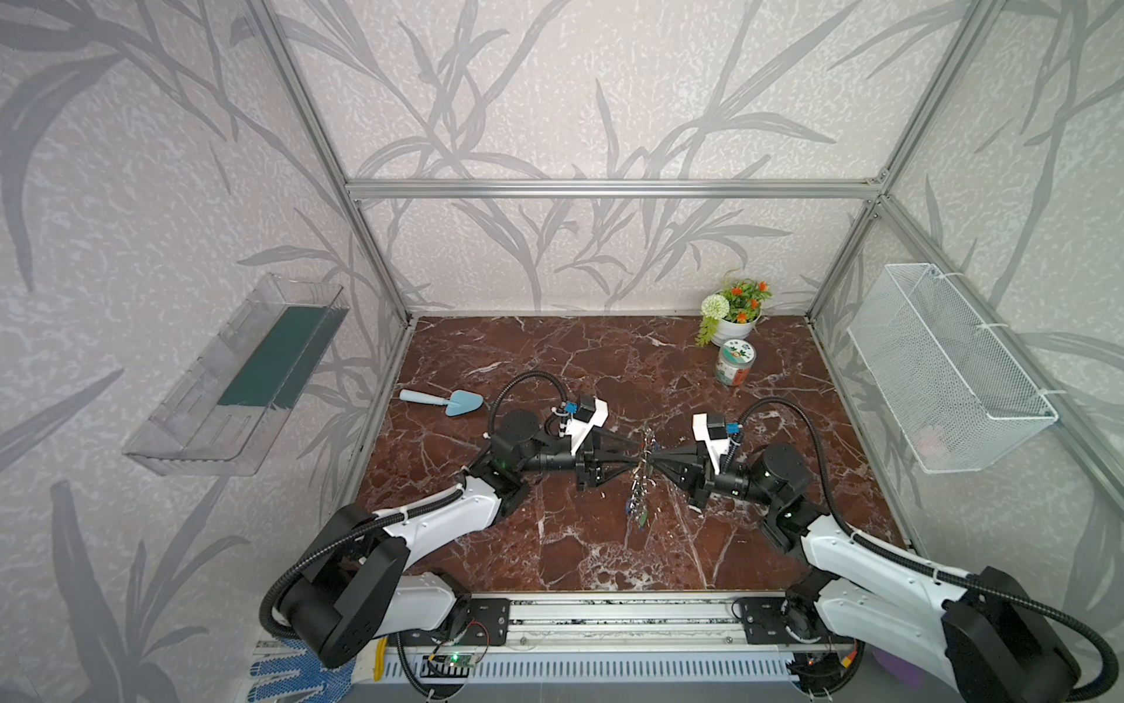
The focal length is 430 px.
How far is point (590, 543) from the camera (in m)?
0.840
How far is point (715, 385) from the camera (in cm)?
108.8
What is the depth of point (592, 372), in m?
1.109
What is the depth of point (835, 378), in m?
1.154
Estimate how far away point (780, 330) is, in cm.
121.8
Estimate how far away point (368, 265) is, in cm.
110.7
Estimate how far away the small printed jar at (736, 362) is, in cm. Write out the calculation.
True size ~ 12.1 cm
Opposite edges: (730, 386), (741, 338)
Size in the image = sqrt((741 - 730)**2 + (386 - 338)**2) = 49 px
Distance from the camera = focal length * true size / size in the image = 430 * 12.1 / 49 = 106.2 cm
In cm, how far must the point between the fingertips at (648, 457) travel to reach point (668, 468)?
3.8
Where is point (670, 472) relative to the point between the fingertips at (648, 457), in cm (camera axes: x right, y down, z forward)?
3.6, 2.4, -0.4
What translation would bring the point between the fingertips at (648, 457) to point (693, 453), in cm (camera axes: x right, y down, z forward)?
6.9, -1.1, -2.2
